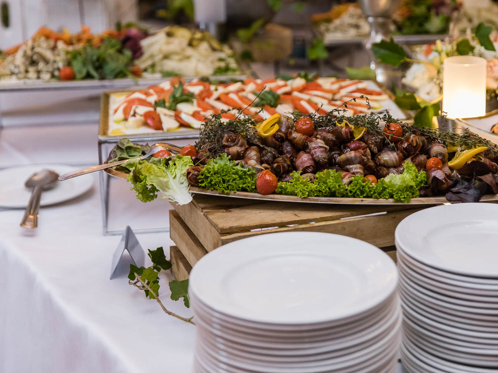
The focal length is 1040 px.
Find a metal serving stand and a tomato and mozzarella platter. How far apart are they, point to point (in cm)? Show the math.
Metal serving stand: at (36, 89), depth ~ 205.4 cm
Tomato and mozzarella platter: at (236, 100), depth ~ 197.5 cm
Offset across the image ~ 40.1 cm
Depth offset = 205.4 - 197.5 = 7.9 cm
Total distance = sqrt(offset across the image**2 + depth offset**2) = sqrt(40.1**2 + 7.9**2) = 40.9 cm
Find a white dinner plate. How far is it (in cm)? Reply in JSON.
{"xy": [295, 278], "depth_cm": 129.5}
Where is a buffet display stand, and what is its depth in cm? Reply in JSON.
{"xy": [278, 217], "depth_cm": 145.3}
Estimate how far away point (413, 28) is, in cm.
270.8
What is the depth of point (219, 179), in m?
1.470
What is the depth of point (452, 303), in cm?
127.8
